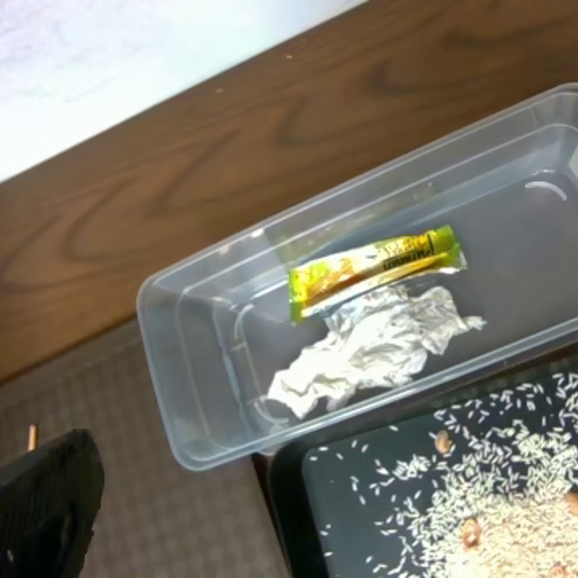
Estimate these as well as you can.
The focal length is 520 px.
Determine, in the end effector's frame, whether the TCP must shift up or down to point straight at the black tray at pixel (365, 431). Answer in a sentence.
In the gripper's own frame, pointing straight at the black tray at pixel (365, 431) requires the gripper to move down.
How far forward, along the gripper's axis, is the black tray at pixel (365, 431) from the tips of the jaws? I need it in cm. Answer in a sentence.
Measured along the approach axis, the fingertips are short of the black tray by 24.3 cm.
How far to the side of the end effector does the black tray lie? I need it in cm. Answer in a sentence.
Measured sideways from the fingers, the position of the black tray is 0.8 cm to the right.
